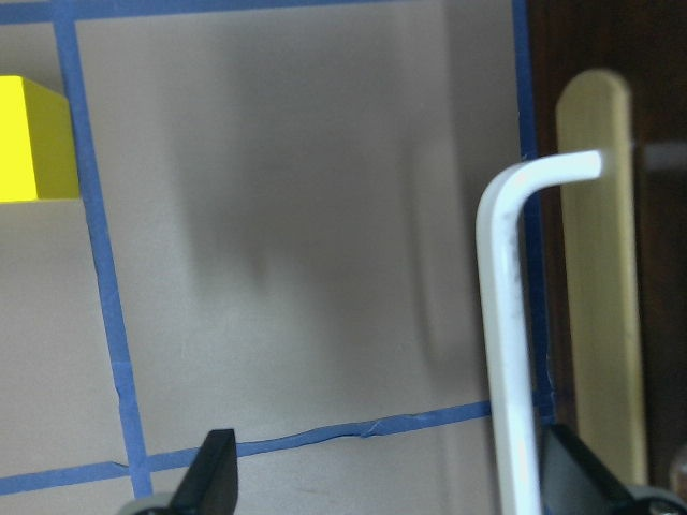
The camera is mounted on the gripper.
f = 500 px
> I'm trying to figure out where the white handle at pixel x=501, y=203 is compared to the tips of the gripper fingers. Can you give me x, y, z in centimetres? The axes follow the camera: x right, y up, z backward.
[2.8, 7.2, 3.2]
